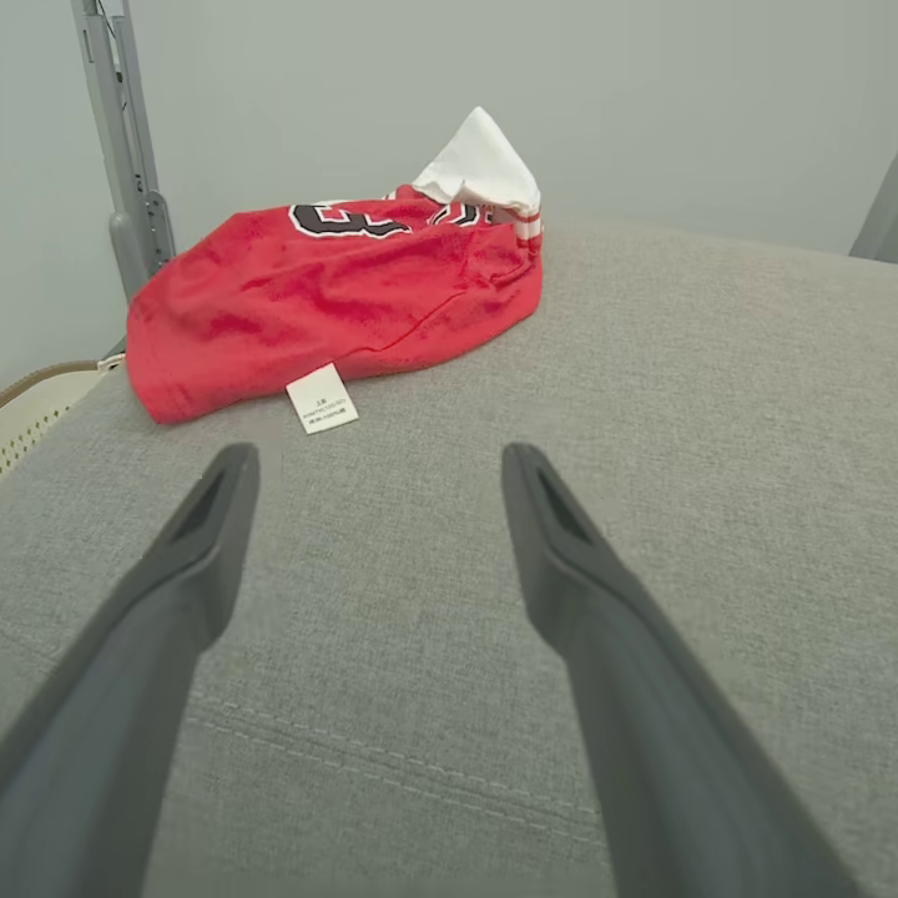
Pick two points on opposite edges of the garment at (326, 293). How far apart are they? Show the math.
Real span ~ 26.8 cm
Edges: (131, 379), (538, 201)
Apparent span = sqrt((538 - 131)**2 + (379 - 201)**2) = 444 px
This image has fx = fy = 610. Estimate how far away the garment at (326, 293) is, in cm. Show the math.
Depth = focal length * real span / apparent span = 610 * 26.8 / 444 = 36.8 cm
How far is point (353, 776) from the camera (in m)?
0.202
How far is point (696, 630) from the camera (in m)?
0.214
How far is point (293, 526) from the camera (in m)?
0.247
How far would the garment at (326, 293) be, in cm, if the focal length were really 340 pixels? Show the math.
Depth = focal length * real span / apparent span = 340 * 26.8 / 444 = 20.5 cm
